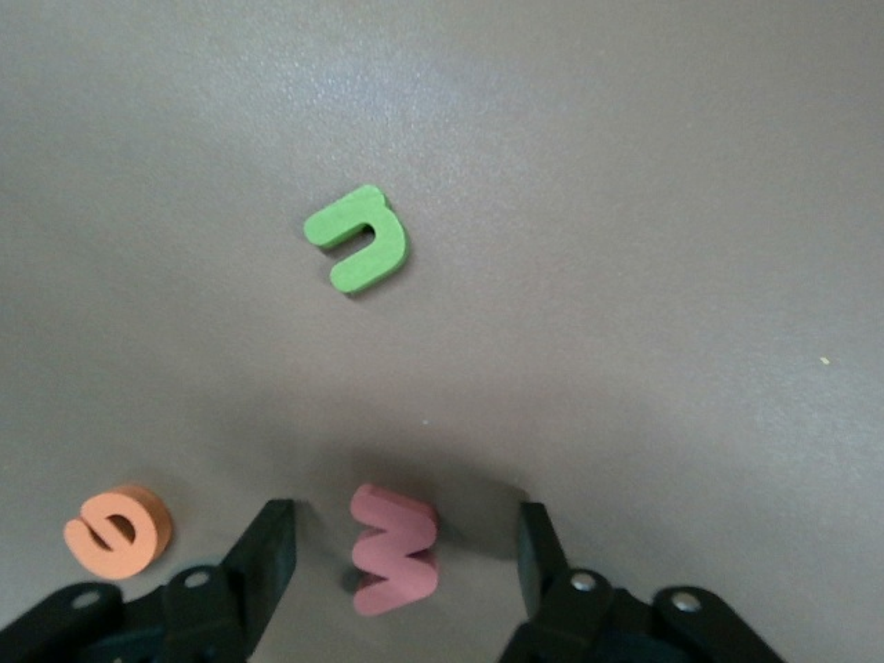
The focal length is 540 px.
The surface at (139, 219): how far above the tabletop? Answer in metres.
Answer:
Its height is 0.000 m.
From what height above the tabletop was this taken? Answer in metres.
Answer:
It's 0.153 m up.
